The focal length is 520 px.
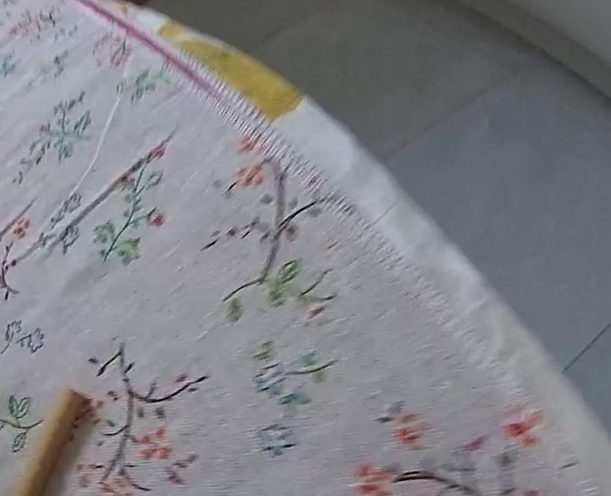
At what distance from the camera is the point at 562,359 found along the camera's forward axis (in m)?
0.452

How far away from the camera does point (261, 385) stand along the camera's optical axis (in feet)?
0.498

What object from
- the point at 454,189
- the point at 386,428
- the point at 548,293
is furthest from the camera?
the point at 454,189

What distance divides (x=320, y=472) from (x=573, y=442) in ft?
0.245

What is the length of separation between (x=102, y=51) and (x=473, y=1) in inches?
24.49

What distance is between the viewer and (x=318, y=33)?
73.9 centimetres

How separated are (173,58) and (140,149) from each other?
0.058 m

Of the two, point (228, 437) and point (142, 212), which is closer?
point (228, 437)

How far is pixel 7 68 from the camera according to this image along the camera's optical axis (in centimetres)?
29.8

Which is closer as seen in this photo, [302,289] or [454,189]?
[302,289]

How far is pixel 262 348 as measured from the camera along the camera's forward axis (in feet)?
0.517

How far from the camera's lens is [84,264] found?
19.2cm

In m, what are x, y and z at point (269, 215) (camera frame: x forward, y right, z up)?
(0.180, -0.012, 0.012)

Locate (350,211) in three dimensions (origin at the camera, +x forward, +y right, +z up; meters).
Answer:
(0.174, 0.015, 0.013)

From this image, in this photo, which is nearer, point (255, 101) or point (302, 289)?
point (302, 289)

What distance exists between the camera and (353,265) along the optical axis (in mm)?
164

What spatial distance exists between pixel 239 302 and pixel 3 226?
0.133 meters

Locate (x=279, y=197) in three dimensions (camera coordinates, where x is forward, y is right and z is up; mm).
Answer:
(183, -9, 18)

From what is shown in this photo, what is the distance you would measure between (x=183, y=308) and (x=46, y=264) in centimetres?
7.3

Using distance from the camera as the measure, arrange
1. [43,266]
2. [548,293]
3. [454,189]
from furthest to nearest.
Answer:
[454,189] → [548,293] → [43,266]

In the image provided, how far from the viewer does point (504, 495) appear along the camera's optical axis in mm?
121

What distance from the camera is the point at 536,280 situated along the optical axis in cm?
49.5

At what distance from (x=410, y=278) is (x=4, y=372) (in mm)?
157
